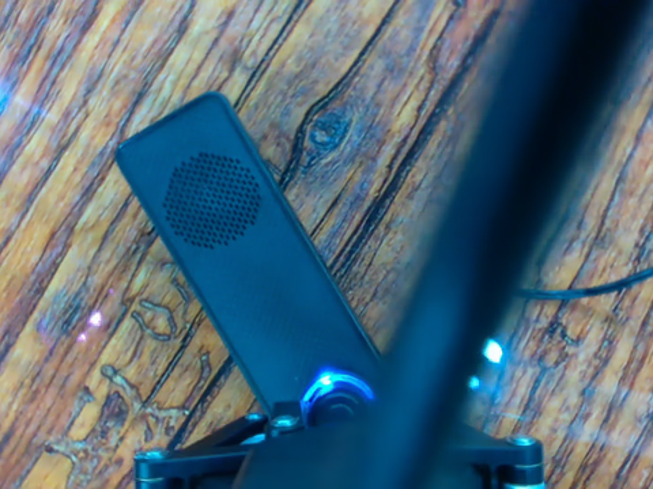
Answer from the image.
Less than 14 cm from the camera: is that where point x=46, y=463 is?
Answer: No.
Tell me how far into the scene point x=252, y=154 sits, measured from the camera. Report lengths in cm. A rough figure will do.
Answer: It's about 28 cm away.
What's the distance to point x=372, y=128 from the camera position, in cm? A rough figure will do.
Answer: Roughly 34 cm from the viewpoint.
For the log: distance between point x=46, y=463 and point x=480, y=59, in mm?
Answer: It's about 325 mm.
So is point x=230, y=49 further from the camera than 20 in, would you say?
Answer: No.
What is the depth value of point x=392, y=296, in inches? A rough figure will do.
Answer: About 13 in.
